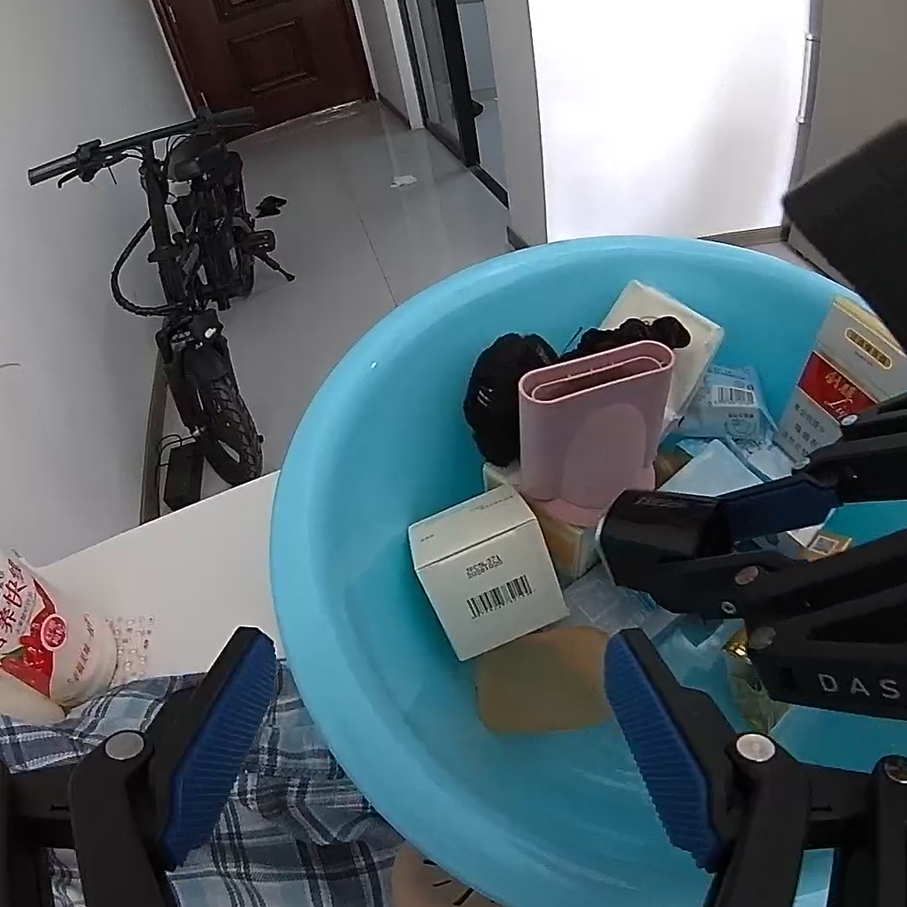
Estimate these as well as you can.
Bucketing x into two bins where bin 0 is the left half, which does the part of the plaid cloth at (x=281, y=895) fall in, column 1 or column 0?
Column 0
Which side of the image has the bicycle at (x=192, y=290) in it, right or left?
Left
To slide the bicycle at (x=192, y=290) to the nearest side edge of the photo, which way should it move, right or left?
Left
